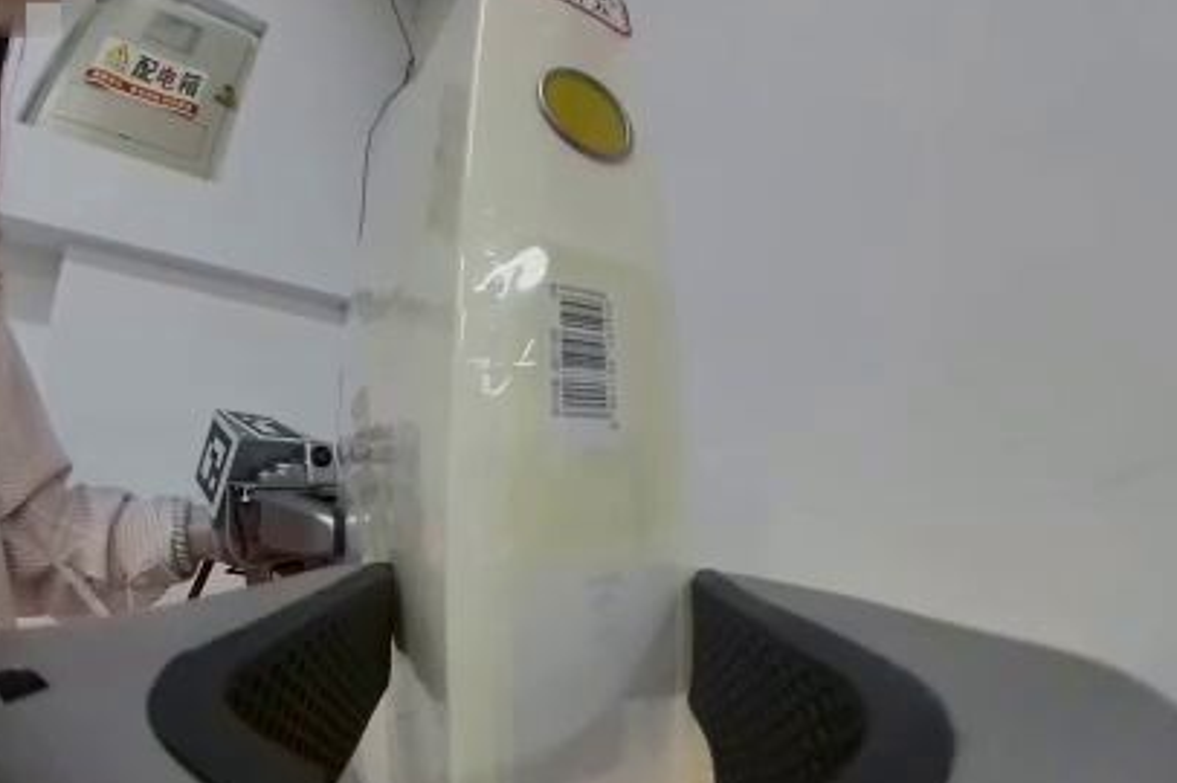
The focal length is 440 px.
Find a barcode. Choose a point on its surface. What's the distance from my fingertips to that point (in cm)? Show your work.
Where the fingertips would meet: at (512, 545), depth ≈ 10.7 cm
Barcode: at (584, 392), depth ≈ 9.7 cm
Forward = object depth - fingertip depth = 9.7 - 10.7 = -1.0 cm
Right of the fingertips ≈ 1.7 cm
Down from the fingertips ≈ -4.1 cm
Total distance = sqrt(forward^2 + right^2 + down^2) = sqrt((-1.0)^2 + 1.7^2 + (-4.1)^2) = 4.5 cm
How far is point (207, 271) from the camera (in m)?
0.769
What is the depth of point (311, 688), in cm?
6.9
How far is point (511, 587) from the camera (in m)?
0.084
